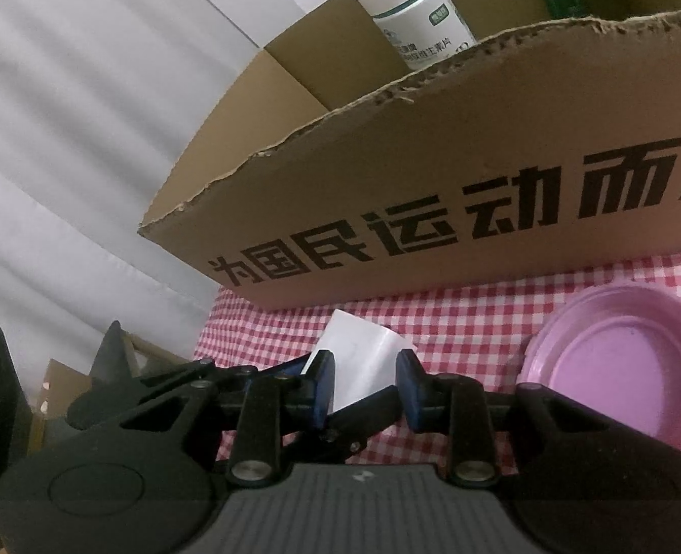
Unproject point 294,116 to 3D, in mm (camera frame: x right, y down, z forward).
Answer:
(-42, -142, 316)

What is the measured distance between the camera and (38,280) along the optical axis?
30.15 inches

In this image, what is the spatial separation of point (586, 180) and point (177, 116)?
1.26m

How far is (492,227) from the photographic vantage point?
0.13 metres

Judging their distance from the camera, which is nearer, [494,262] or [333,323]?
[494,262]

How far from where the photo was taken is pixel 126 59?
92.6 cm

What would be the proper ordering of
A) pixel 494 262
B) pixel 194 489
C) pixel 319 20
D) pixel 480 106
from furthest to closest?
pixel 319 20 > pixel 494 262 > pixel 480 106 > pixel 194 489

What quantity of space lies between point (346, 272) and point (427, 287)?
40 mm

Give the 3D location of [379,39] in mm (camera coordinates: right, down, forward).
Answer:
(30, -196, 269)

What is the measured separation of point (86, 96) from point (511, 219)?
1.22 meters

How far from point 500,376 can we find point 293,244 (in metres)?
0.11

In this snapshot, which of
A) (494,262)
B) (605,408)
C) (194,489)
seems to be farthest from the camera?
(494,262)

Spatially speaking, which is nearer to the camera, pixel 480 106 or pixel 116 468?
pixel 116 468

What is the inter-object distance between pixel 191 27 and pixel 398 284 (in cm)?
139.6

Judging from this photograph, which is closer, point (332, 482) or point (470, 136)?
point (332, 482)

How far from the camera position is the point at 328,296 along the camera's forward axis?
0.22 m

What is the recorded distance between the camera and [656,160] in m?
0.08

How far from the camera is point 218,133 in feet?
0.84

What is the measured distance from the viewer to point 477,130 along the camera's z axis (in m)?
0.09

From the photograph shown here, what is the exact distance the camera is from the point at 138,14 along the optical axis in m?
0.92

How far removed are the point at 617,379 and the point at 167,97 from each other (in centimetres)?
131.1

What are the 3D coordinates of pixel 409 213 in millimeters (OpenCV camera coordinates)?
(24, -22, 132)

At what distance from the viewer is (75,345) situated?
0.88 meters
